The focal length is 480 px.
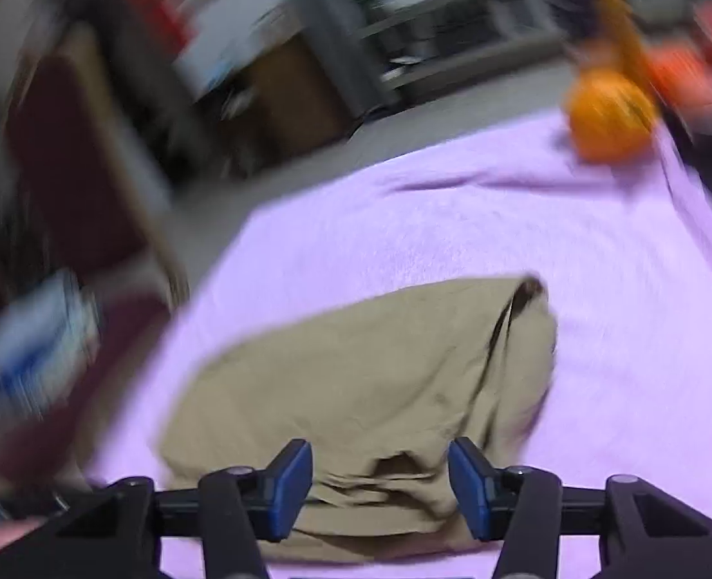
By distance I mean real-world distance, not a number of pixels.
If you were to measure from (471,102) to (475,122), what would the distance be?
0.280 metres

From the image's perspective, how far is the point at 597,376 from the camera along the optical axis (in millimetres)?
274

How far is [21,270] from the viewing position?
12.671ft

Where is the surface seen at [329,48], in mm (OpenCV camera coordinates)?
(-151, -1278, 2310)

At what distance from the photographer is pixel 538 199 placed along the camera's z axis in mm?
458

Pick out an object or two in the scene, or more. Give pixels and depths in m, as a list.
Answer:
- lilac cloth [664,342]: 0.264 m

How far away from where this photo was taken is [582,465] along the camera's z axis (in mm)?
233

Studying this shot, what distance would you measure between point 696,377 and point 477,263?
0.237 m

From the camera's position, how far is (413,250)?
0.511m

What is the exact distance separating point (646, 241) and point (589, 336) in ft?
0.360

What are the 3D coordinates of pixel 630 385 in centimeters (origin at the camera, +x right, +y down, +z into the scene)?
(16.9, 5.6, 25.6)

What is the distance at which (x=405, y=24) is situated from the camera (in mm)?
2216

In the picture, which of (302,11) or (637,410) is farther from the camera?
(302,11)

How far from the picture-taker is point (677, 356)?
25.0cm

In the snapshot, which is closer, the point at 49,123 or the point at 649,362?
the point at 649,362

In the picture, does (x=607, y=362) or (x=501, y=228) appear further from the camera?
(x=501, y=228)

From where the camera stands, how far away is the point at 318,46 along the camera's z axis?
231.8 centimetres

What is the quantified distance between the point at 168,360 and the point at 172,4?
9.446 feet
